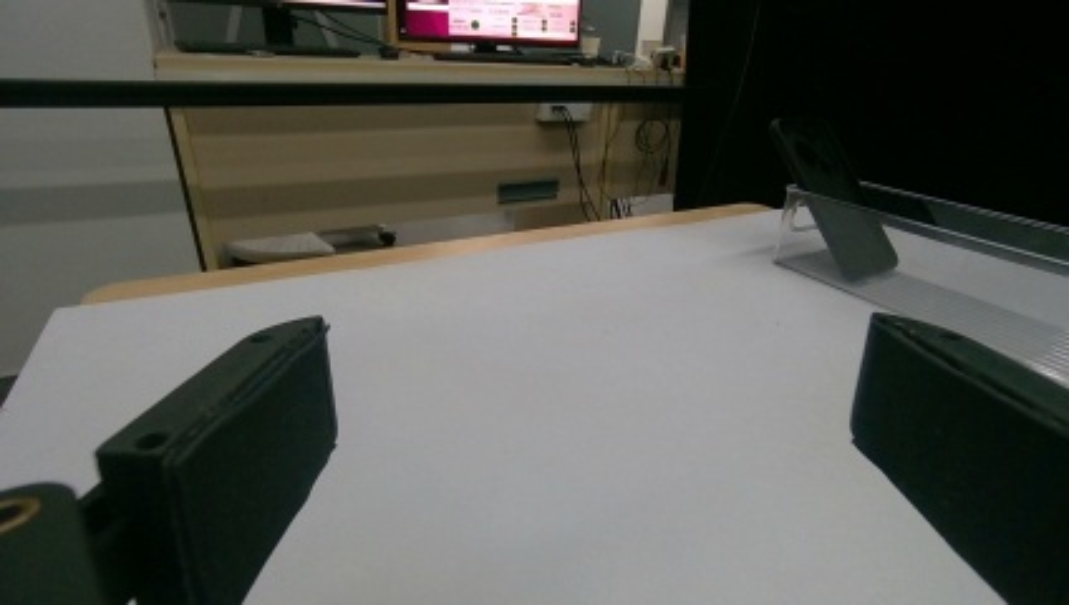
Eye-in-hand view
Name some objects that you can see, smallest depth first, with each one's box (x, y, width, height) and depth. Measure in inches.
1. clear acrylic tray: [774, 184, 295, 202], 14.4 in
2. black smartphone: [769, 118, 129, 164], 20.6 in
3. black keyboard: [174, 40, 187, 18], 51.9 in
4. white power socket: [537, 103, 55, 21], 63.7 in
5. black keyboard: [434, 50, 148, 16], 70.0 in

